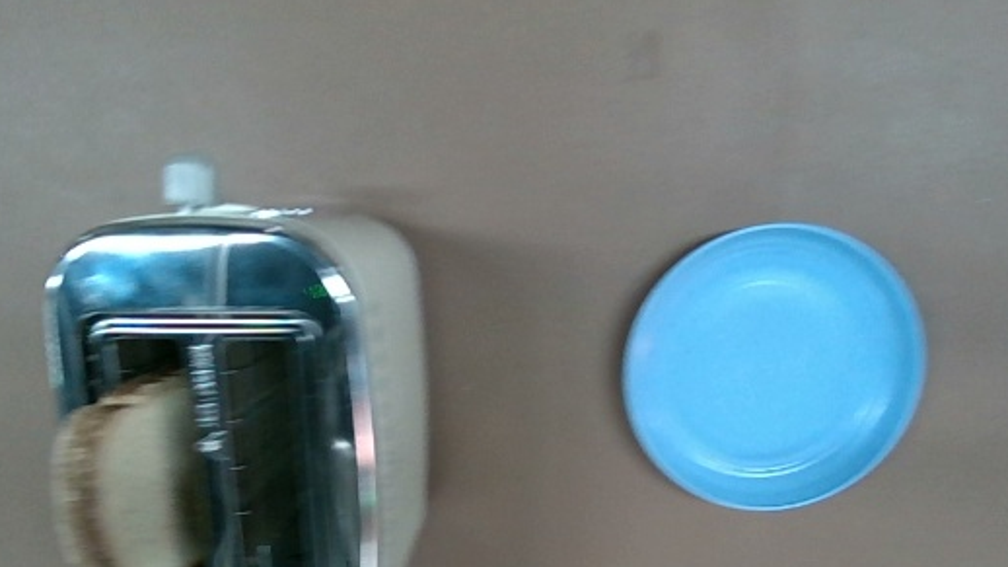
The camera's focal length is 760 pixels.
the blue plate near column 775, row 363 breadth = 204 millimeters
